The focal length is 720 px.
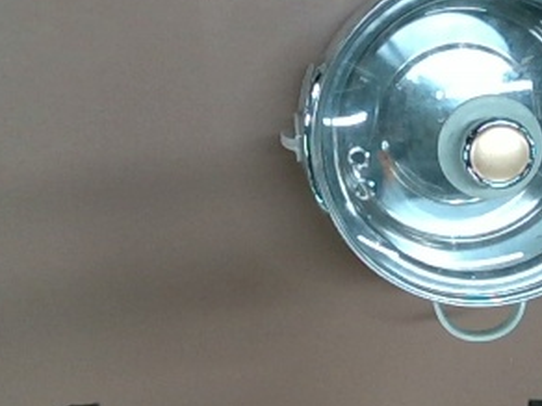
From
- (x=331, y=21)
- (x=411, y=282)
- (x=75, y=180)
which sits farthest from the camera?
(x=75, y=180)

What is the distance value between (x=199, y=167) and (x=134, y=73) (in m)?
0.098

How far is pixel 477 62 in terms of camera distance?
0.559 metres

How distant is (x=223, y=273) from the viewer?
661 millimetres

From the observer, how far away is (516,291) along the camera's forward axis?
50.3cm

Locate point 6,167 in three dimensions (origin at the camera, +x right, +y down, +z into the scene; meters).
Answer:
(-0.228, -0.032, 0.657)

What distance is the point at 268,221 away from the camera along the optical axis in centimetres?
64.7

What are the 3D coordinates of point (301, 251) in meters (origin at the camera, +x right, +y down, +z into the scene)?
(0.029, 0.043, 0.650)

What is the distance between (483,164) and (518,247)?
132 mm

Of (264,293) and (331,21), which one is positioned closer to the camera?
(331,21)

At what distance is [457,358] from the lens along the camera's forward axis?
65.9 centimetres

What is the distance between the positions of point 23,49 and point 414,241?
0.369 meters

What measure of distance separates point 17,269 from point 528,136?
1.524 ft

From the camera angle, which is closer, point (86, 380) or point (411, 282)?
point (411, 282)

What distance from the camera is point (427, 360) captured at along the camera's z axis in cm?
66.2

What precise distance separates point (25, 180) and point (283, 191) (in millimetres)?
225

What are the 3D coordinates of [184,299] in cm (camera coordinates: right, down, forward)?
(-7.5, 8.6, 66.9)

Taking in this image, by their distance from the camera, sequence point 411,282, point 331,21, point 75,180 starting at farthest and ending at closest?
point 75,180, point 331,21, point 411,282

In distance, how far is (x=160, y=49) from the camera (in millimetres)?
622

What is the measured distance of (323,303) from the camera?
65.9 cm

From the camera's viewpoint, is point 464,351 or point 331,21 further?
point 464,351

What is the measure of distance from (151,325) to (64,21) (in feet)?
0.912

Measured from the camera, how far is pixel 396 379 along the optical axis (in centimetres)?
66.9
